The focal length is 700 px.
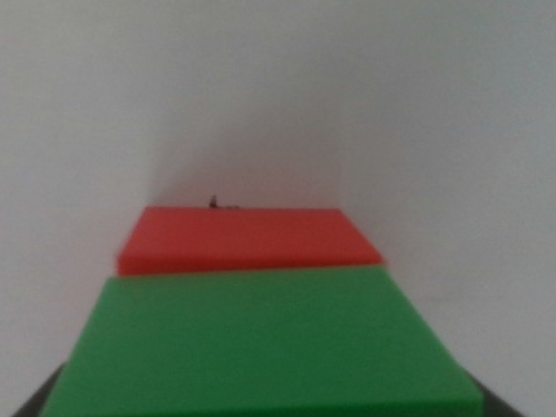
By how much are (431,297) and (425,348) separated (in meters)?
0.071

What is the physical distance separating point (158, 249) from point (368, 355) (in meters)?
0.057

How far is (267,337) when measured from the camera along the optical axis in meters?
0.112

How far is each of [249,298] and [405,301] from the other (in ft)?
0.099

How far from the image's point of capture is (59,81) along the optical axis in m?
0.162

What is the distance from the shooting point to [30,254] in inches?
6.61

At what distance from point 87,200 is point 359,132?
0.226 feet

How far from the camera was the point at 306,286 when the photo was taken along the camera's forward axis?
13.8 cm

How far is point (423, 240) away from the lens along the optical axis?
18.0 centimetres

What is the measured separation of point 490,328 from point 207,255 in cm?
8.3

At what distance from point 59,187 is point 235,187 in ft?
0.140

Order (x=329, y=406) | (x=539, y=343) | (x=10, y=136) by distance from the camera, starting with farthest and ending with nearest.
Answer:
(x=539, y=343), (x=10, y=136), (x=329, y=406)

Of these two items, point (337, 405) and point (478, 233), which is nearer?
point (337, 405)

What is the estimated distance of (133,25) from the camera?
0.163 m

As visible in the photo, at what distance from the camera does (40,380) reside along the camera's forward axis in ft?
0.562

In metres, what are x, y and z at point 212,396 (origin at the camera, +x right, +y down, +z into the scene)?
(-0.009, 0.025, 0.092)

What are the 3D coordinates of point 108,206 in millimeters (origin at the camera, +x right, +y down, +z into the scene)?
(-41, -1, 170)

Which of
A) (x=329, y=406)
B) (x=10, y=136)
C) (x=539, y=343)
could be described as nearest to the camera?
(x=329, y=406)

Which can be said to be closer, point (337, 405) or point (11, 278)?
point (337, 405)

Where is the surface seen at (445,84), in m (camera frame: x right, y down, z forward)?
(0.041, -0.031, 0.177)

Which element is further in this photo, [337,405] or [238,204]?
[238,204]

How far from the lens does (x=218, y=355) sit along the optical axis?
0.104 m

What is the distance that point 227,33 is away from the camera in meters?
0.167
